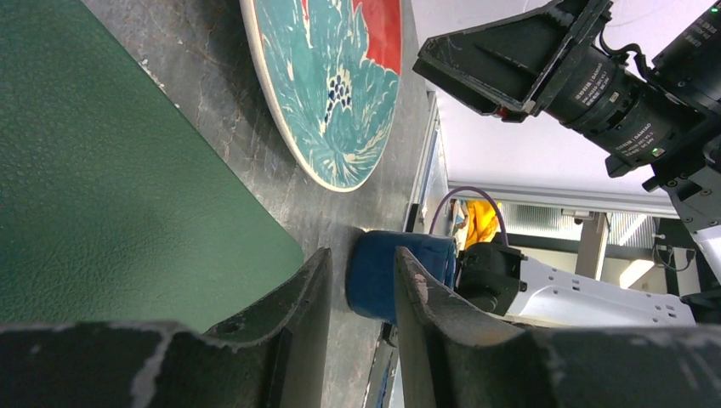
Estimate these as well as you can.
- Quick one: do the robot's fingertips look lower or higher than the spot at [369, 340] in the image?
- In the image, the robot's fingertips appear higher than the spot at [369, 340].
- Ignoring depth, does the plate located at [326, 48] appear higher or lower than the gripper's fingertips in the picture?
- In the picture, the plate located at [326, 48] appears higher than the gripper's fingertips.
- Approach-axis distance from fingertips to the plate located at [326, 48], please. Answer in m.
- The fingertips would draw level with the plate located at [326, 48] after a forward move of 0.144 m.
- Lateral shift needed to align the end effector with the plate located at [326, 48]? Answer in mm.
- For the fingers to line up with the plate located at [326, 48], the hand should shift 22 mm left.
